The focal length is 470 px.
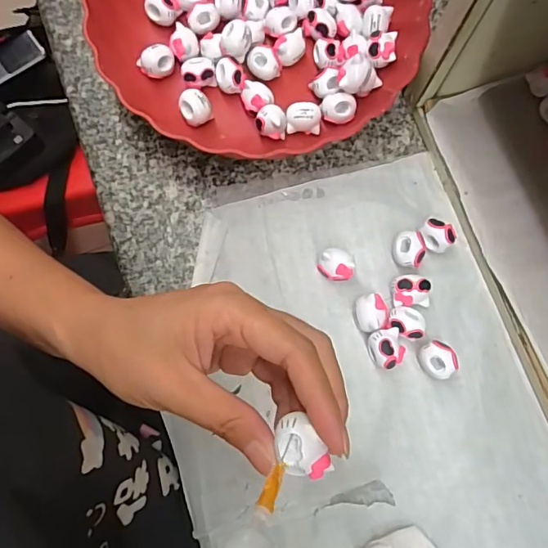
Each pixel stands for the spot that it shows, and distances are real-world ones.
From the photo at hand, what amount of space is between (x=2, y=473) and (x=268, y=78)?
309mm

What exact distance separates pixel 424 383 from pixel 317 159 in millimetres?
181

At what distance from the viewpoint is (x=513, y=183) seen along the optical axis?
1.128 ft

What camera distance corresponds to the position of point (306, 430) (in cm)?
18.0

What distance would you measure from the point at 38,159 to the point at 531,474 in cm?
64.4

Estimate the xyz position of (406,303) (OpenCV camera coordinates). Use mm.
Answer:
(90, 20, 324)

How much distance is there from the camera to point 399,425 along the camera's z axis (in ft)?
1.05

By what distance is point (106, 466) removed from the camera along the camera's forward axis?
0.25 meters

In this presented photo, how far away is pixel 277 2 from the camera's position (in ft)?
1.21

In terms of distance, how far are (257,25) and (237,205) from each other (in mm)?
142

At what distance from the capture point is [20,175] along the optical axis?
62.9cm

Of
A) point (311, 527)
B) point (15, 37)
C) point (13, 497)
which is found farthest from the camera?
point (15, 37)

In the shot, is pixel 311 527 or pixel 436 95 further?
pixel 436 95

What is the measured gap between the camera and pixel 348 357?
329 millimetres

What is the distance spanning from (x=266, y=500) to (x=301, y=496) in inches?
6.58

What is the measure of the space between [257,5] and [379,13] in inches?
3.70

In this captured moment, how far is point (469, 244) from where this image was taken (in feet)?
1.12

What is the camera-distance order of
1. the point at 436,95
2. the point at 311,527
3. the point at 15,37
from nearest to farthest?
the point at 311,527
the point at 436,95
the point at 15,37

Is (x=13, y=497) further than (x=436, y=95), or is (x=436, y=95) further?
(x=436, y=95)

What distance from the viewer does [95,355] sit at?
0.650ft

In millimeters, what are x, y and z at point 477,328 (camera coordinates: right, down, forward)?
(143, 38, 333)

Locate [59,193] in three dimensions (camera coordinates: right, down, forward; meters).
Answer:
(-0.284, -0.107, 0.629)
